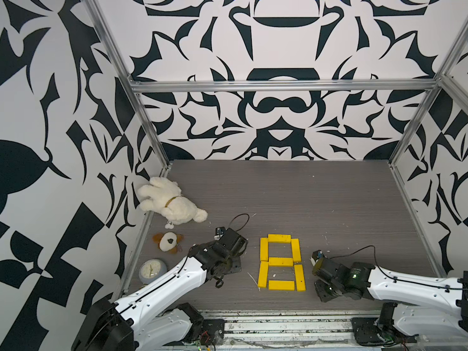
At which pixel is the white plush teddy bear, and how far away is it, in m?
(162, 195), 0.969 m
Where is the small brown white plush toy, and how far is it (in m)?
(168, 242), 0.919 m
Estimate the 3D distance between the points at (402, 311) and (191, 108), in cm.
103.4
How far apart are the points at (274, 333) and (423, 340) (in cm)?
45.8
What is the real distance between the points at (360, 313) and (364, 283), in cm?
32.3
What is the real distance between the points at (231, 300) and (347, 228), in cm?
53.3
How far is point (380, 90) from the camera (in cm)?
98.5
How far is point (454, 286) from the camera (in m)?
0.466
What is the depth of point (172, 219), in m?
0.932
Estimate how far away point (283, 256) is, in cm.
93.0
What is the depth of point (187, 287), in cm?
52.7
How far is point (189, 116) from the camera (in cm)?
106.2
